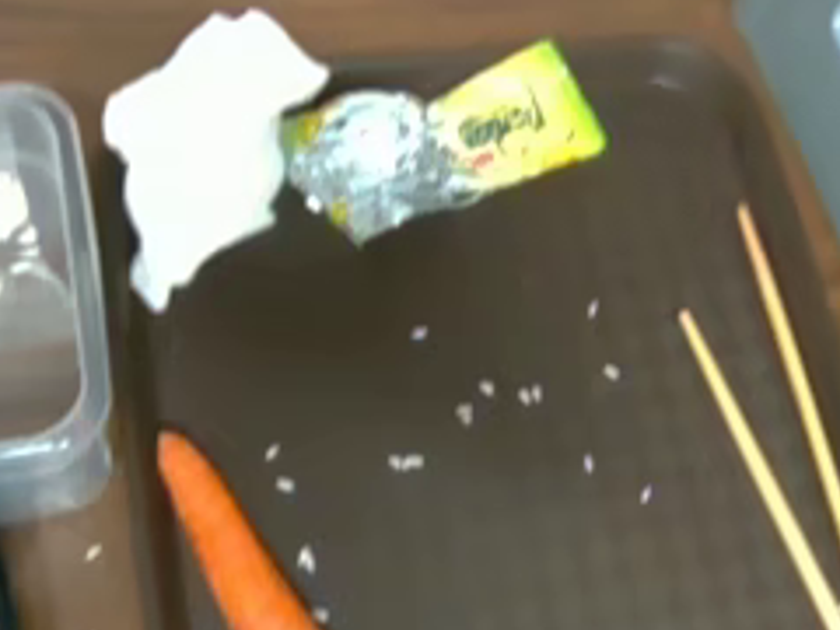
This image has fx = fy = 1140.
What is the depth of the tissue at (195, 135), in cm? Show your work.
Actual size ≈ 7.5 cm
Edges: (148, 76), (267, 223)
Size in the image = √((267 − 148)² + (223 − 76)²) = 189 px
Distance = focal length × actual size ÷ size in the image = 1140 × 7.5 ÷ 189 = 45.2 cm
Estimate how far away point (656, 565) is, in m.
0.46
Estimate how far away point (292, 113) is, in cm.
49.4
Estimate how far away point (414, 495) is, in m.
0.45
